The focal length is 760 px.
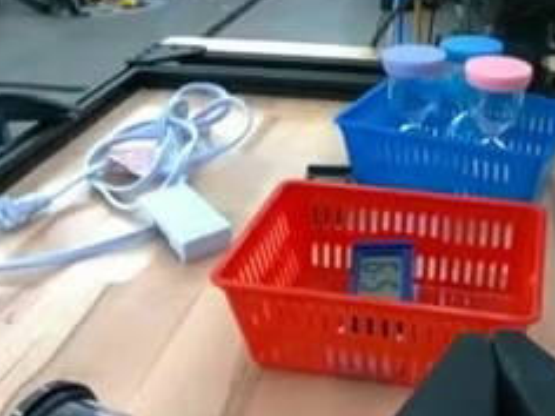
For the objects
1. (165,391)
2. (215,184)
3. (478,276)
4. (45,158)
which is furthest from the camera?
(45,158)

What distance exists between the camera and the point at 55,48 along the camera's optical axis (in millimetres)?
3841

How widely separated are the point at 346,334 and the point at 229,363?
7.3 centimetres

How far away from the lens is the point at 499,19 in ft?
2.091

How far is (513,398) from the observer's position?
79 mm

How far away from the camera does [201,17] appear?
4.173 metres

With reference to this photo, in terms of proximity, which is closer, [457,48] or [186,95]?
[457,48]

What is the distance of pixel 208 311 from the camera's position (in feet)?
1.440

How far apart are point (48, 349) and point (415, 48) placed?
302 millimetres

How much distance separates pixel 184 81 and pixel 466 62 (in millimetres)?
333

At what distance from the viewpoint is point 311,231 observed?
448 millimetres

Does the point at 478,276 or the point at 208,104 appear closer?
the point at 478,276

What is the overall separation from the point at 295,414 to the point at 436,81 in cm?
26.3

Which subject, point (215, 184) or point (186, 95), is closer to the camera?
point (215, 184)

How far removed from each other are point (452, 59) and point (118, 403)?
1.026 feet

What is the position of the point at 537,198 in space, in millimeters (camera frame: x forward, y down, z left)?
(504, -7, -179)

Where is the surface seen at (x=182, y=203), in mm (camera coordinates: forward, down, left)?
(520, -3, 59)

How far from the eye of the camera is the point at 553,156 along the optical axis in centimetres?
49.1

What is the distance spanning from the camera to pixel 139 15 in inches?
168.83

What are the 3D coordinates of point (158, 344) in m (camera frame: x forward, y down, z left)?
(0.416, 0.072, 0.060)

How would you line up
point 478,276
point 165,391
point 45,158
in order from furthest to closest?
point 45,158, point 478,276, point 165,391

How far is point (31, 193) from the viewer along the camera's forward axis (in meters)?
0.560
